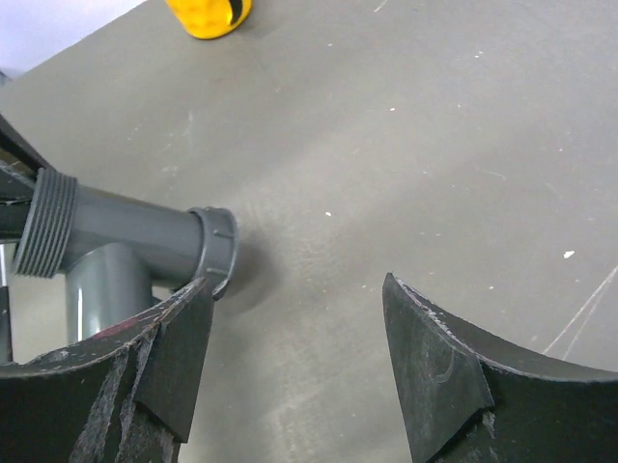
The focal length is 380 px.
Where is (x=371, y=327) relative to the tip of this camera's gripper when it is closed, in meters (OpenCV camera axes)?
(0.045, 0.041, 0.100)

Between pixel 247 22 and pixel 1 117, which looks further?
pixel 247 22

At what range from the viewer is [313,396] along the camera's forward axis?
0.24m

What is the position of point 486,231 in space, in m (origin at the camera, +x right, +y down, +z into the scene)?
(0.120, -0.003, 0.256)

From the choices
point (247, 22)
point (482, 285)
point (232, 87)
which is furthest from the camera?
point (247, 22)

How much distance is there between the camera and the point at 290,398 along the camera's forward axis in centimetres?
24.4

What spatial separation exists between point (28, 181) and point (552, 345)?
0.30 m

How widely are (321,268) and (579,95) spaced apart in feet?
0.76

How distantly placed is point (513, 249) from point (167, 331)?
228 mm

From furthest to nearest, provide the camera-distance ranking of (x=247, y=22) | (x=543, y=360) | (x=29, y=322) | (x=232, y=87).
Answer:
(x=247, y=22) > (x=232, y=87) > (x=29, y=322) > (x=543, y=360)

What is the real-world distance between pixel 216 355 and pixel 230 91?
0.824 ft

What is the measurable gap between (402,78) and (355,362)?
23.7 cm

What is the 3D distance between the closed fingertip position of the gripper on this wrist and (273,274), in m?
0.14

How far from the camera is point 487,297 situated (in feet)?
0.78

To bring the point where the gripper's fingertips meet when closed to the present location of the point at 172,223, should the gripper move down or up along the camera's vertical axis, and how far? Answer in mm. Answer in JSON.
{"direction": "up", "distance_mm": 27}

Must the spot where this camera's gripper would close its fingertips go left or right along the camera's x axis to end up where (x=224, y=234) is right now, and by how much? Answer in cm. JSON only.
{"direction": "left", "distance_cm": 4.9}

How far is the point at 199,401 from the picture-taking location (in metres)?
0.26

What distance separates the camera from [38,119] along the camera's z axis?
0.44 metres

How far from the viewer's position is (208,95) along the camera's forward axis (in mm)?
378

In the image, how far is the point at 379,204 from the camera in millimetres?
283

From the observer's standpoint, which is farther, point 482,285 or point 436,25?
point 436,25

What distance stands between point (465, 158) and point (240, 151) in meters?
0.19

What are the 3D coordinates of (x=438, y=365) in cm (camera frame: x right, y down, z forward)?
(3.1, 3.1, 9.0)

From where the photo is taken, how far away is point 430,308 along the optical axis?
4.39 inches

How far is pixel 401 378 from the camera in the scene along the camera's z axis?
0.12 metres

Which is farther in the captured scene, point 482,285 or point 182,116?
point 182,116

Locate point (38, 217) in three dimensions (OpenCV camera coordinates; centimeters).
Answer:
(-13.4, -0.8, 18.5)
